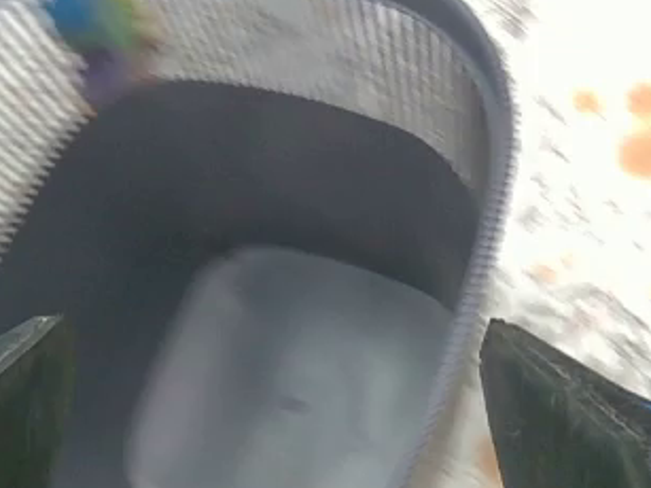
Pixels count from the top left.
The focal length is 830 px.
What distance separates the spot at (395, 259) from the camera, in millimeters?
528 millimeters.
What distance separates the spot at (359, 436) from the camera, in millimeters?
524 millimeters.
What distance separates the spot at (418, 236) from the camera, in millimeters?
477 millimeters.
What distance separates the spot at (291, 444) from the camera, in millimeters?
531 millimeters.
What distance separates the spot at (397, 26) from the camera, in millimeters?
302 millimeters.
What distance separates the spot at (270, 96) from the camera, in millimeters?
394 millimeters.
